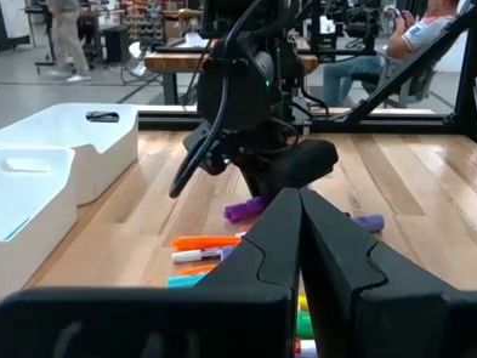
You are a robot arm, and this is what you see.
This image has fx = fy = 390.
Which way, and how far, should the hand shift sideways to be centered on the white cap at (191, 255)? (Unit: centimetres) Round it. left: 9
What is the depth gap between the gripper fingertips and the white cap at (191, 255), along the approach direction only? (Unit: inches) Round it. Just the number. 9
